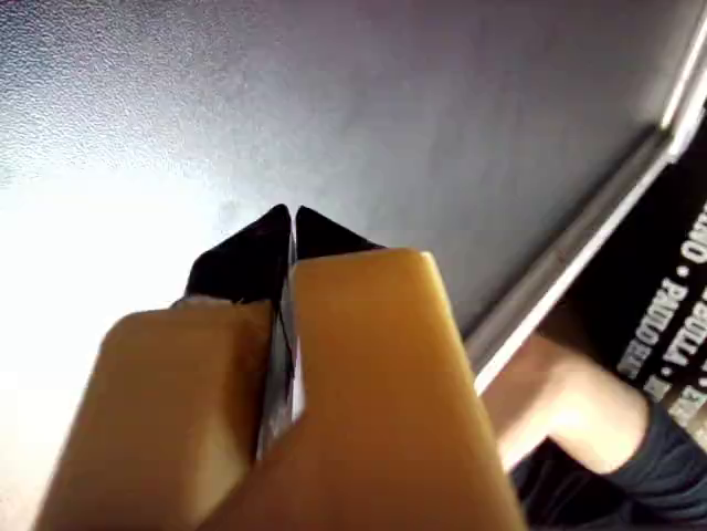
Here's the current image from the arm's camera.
What's the camera-distance offset of the point at [608, 200] beyond the point at [23, 149]? Use cm. Roughly is fine.
31 cm
The point at [23, 149] from the point at [241, 44], distance? Use cm. Roughly is fine.
8 cm
If I'm looking through this camera, how far away is the point at [246, 29]? Use cm. Roughly is fine.
20 cm
Tell me the distance between the camera and the point at [241, 44]. Use cm. Roughly is fine.
20 cm
Depth of the point at [185, 76] from the viewer? Use cm. Roughly is fine.
20 cm
